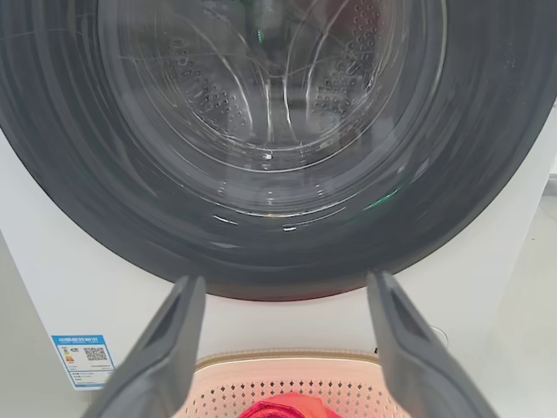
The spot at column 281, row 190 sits 44.5cm from the camera.
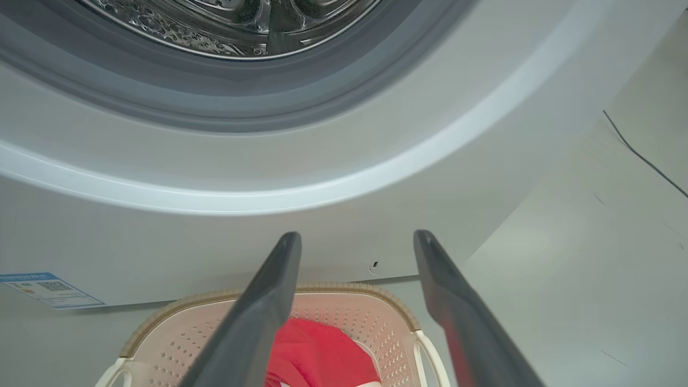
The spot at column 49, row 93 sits 19.2cm from the camera.
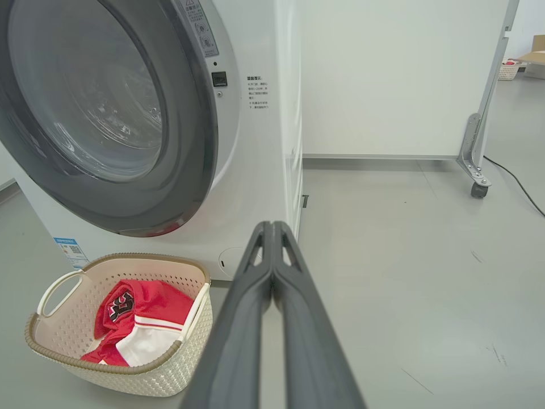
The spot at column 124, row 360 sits 46.3cm from the camera.
